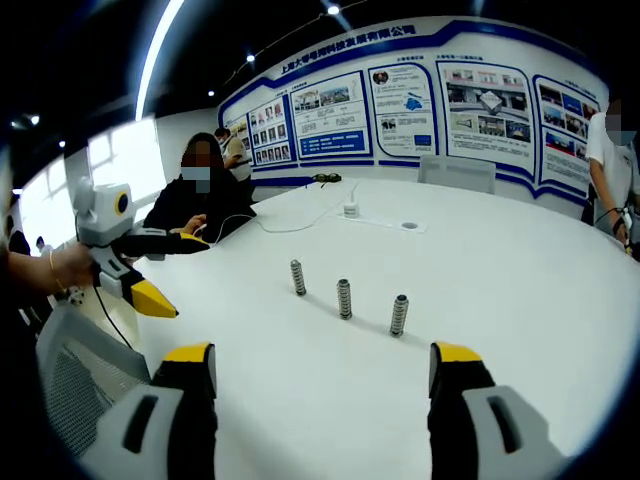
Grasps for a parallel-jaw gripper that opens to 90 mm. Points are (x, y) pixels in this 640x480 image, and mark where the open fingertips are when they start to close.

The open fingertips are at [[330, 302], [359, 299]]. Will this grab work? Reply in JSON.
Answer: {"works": true}

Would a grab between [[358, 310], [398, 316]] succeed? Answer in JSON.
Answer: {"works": false, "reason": "misses"}

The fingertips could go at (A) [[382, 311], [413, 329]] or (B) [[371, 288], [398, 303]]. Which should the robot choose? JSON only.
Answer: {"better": "A", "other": "misses"}

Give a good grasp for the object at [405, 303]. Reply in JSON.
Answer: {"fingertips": [[383, 316], [414, 319]]}

